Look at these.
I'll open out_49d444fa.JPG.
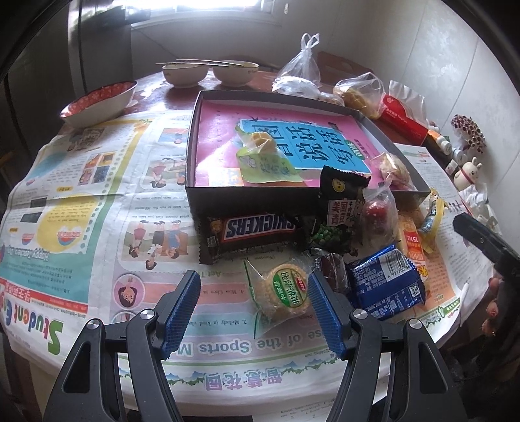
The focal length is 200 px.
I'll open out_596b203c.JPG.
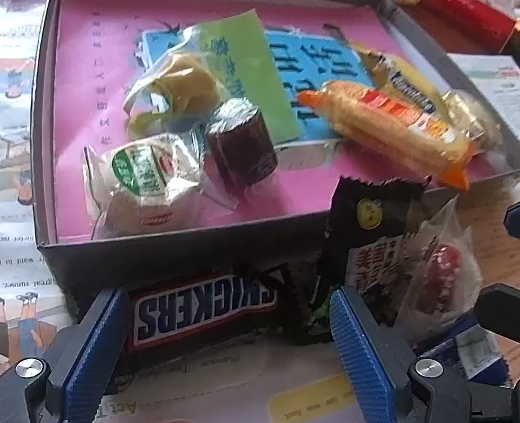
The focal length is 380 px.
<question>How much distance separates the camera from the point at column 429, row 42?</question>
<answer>approximately 0.298 meters</answer>
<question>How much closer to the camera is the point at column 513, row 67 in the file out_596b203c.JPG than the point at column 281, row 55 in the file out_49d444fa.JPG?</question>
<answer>0.538 meters</answer>
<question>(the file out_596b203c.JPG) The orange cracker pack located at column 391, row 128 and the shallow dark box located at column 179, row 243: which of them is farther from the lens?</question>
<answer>the orange cracker pack</answer>
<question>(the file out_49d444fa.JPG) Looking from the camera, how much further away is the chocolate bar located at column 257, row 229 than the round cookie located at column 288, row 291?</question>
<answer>approximately 0.027 meters</answer>
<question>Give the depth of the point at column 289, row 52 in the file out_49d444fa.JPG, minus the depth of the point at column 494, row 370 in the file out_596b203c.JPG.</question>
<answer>0.805 meters</answer>
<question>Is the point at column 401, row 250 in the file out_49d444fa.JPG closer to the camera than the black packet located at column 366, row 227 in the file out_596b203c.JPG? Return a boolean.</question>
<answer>false</answer>
